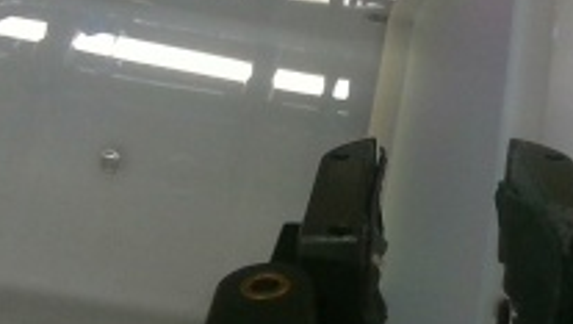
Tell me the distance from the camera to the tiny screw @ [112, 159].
The camera is 7.9 inches from the tiny screw @ [112, 159].

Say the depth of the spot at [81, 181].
Looks like 7.9 inches.

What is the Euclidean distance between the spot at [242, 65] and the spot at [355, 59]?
Around 1.5 inches.

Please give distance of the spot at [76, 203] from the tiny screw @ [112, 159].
Roughly 0.7 inches in a straight line.

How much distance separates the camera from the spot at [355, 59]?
I'd estimate 7.9 inches.

